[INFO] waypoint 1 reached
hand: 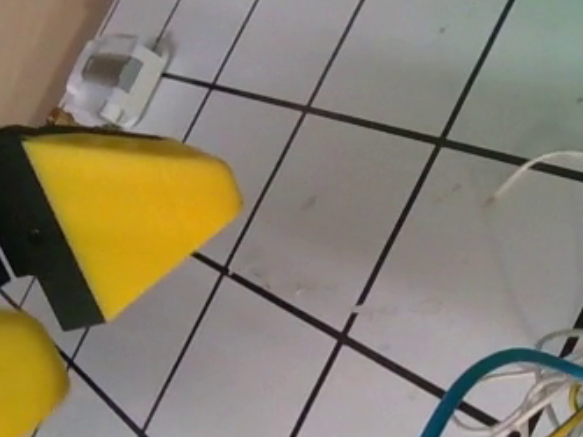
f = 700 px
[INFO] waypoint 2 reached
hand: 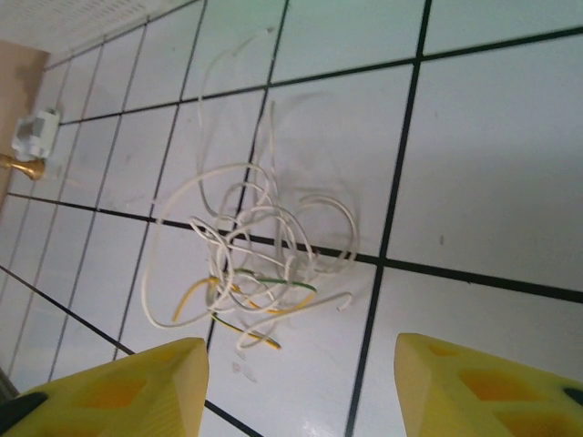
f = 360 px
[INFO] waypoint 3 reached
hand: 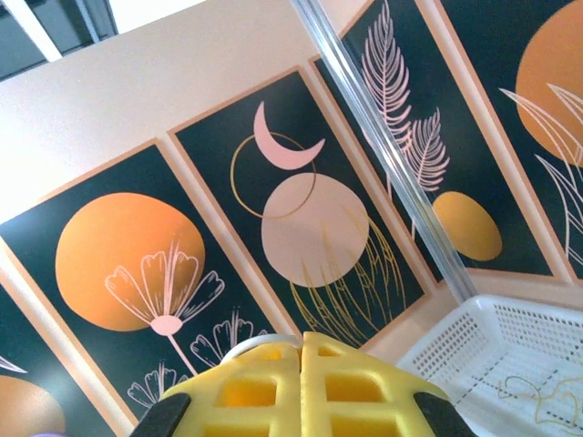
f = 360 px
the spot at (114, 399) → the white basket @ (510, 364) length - 75.1 cm.
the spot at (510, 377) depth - 65.4 cm.
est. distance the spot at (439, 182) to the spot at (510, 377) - 40.2 cm.
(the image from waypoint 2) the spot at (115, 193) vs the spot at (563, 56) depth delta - 19.4 cm.
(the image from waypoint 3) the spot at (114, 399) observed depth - 66.4 cm.
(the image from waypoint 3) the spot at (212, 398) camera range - 6.3 cm.
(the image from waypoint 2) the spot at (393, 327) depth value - 15.4 cm.
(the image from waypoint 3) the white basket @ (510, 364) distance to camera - 68.0 cm.
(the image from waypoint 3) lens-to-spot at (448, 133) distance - 68.8 cm.
